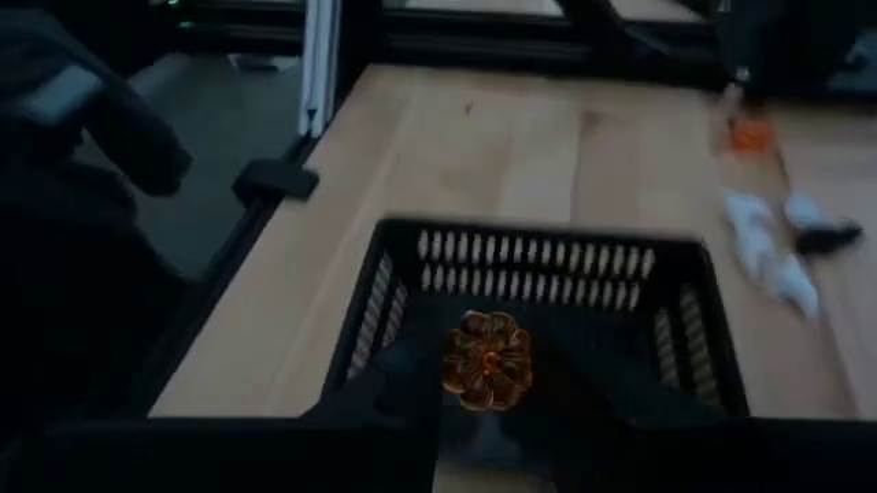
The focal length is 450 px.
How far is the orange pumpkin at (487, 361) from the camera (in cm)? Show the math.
True span ≈ 2.2 cm
Endpoints: (487, 315), (487, 408)
Span in the image = 408 − 315 = 93 px
Distance = focal length × true span ÷ span in the image = 450 × 2.2 ÷ 93 = 10.6 cm
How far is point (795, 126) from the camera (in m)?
0.335
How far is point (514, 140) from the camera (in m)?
0.344
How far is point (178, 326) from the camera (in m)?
0.256
